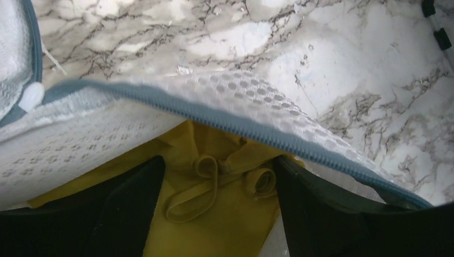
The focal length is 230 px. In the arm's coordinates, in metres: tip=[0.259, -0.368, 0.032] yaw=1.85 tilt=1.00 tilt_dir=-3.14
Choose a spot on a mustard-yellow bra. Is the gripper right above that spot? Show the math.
Mustard-yellow bra: at (236, 219)
Spot straight below the gripper: (217, 160)
Offset right in the picture ≈ 0.013 m
Offset up in the picture ≈ -0.039 m
Picture right, in the arm's axes = (cos(yaw), sin(yaw)) = (cos(1.85), sin(1.85)) = (-0.276, 0.961)
Picture up, in the arm's axes = (-sin(yaw), cos(yaw)) = (-0.961, -0.276)
Move = offset right × picture right + offset up × picture up = 0.013 × (-0.276, 0.961) + (-0.039) × (-0.961, -0.276) = (0.034, 0.023) m
Goal = tip + move = (0.259, -0.368) + (0.034, 0.023) = (0.293, -0.345) m
Distance to move = √(0.034² + 0.023²) = 0.041 m
Lined up (within 0.02 m)? 0.041 ≥ 0.02, so no
